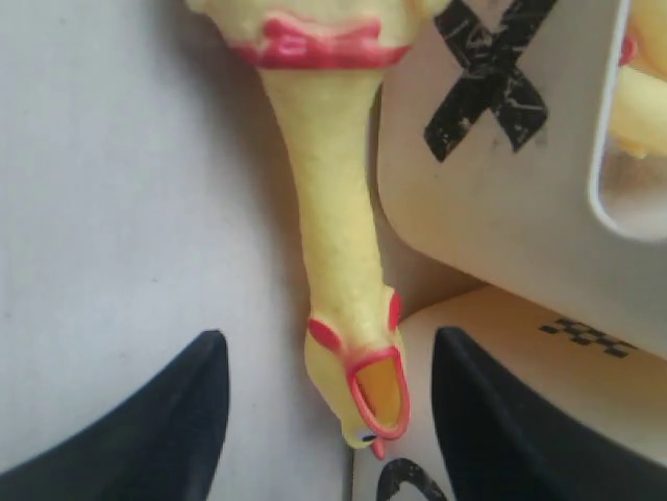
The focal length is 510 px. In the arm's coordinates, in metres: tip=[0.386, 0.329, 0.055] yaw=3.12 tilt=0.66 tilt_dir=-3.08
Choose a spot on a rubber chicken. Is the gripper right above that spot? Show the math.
Rubber chicken: at (323, 54)
Where the gripper would land: (196, 268)
Gap right in the picture: about 0.018 m
Gap up in the picture: about 0.069 m
Picture right, in the arm's axes = (cos(yaw), sin(yaw)) = (cos(3.12), sin(3.12)) = (-1.000, 0.022)
Picture up, in the arm's axes = (-sin(yaw), cos(yaw)) = (-0.022, -1.000)
Move = gap right * picture right + gap up * picture up = 0.018 * (-1.000, 0.022) + 0.069 * (-0.022, -1.000) = (-0.020, -0.069) m
New position = tip + move = (0.386, 0.329) + (-0.020, -0.069) = (0.366, 0.260) m
Length of the move = sqrt((-0.020)^2 + (-0.069)^2) = 0.072 m
Lined up (within 0.02 m)? 0.072 >= 0.02, so no
